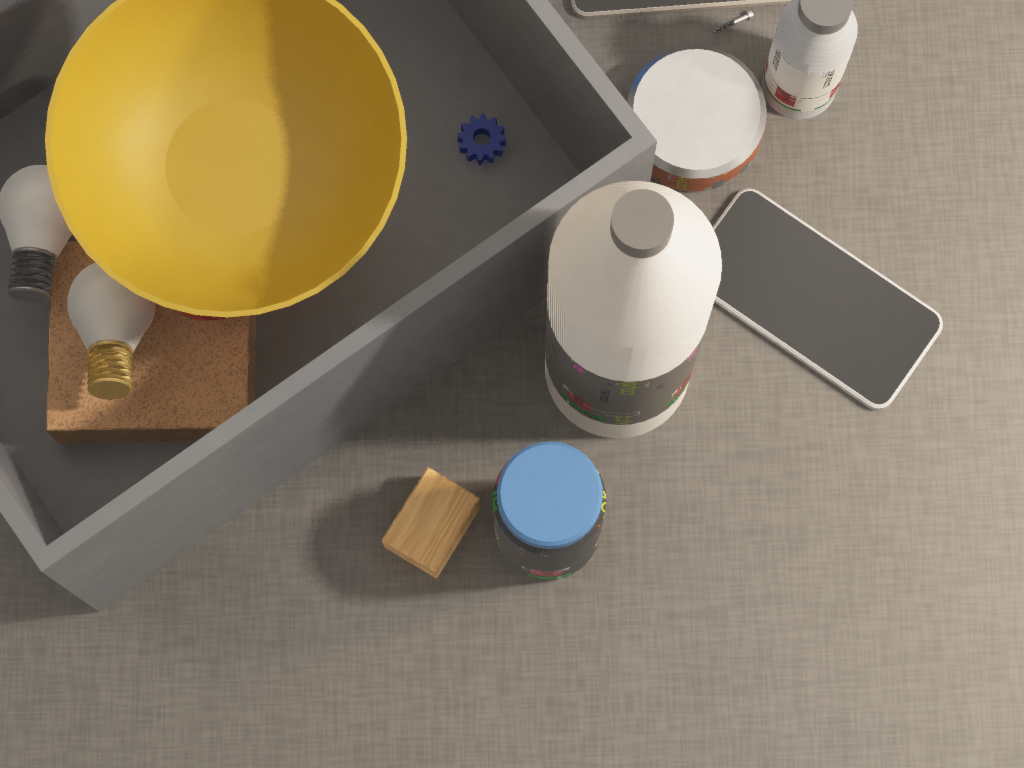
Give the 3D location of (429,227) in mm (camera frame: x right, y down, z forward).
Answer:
(-51, -96, 1429)

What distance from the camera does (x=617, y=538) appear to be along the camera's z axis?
4.557 ft

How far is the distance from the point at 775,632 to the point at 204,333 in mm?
380

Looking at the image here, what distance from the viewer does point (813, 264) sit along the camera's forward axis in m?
1.42

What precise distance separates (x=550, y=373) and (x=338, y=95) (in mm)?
203

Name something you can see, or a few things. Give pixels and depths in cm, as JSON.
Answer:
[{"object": "bulb", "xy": [32, 232], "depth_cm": 135.2}, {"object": "bottle", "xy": [809, 56], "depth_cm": 134.9}]

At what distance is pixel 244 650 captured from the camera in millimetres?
1376

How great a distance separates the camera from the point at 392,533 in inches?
53.54

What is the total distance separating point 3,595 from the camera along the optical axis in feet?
4.54

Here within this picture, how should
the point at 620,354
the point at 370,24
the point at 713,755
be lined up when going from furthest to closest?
1. the point at 370,24
2. the point at 713,755
3. the point at 620,354

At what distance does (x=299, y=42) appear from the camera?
1.30m

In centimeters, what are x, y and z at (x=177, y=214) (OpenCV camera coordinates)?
(-18.7, -9.5, 130.8)

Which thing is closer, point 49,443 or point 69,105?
point 69,105

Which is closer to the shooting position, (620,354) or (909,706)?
(620,354)

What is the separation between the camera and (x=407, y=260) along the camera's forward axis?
4.673 ft

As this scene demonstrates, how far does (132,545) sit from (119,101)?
24.6cm

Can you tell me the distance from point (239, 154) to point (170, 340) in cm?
12.9

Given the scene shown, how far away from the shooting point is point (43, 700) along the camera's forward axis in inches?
53.93
